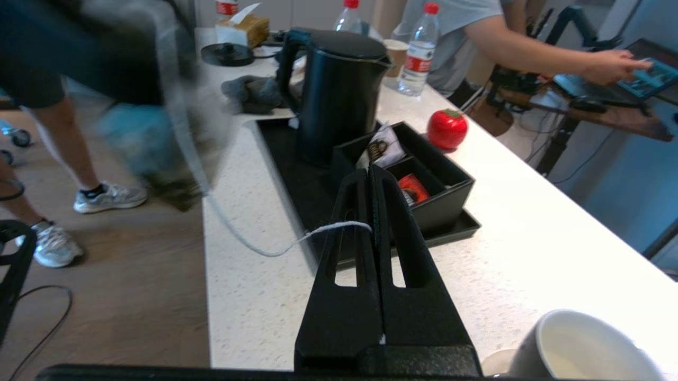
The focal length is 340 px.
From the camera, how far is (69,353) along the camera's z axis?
1103 mm

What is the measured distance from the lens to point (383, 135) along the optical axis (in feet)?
1.671

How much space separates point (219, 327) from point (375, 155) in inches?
11.76

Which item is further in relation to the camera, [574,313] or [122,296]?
[122,296]

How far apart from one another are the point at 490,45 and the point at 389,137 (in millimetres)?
743

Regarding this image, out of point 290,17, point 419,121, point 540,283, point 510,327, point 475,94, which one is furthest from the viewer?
point 290,17

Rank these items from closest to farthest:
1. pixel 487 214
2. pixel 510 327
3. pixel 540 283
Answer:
pixel 510 327 < pixel 540 283 < pixel 487 214

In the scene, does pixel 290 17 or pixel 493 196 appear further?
pixel 290 17

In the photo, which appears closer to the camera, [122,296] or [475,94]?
[122,296]

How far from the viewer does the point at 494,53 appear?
40.34 inches

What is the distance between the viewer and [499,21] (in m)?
1.009

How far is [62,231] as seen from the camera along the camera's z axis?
4.495 ft

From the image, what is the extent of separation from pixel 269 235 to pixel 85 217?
1588 mm

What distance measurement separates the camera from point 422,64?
2.762ft

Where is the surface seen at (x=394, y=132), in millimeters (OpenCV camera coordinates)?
(85, -91, 545)

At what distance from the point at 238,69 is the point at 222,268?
0.649m

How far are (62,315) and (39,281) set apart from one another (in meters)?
0.221

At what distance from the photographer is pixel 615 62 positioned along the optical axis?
85.4cm

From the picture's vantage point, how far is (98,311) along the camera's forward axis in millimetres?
1218

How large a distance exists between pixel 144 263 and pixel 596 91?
1.838 metres

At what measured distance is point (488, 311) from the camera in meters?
0.391

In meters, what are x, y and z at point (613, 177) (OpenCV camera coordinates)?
(1.181, -0.052, 1.466)

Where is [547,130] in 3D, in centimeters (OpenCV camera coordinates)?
(95.0, -27.0, 156.4)
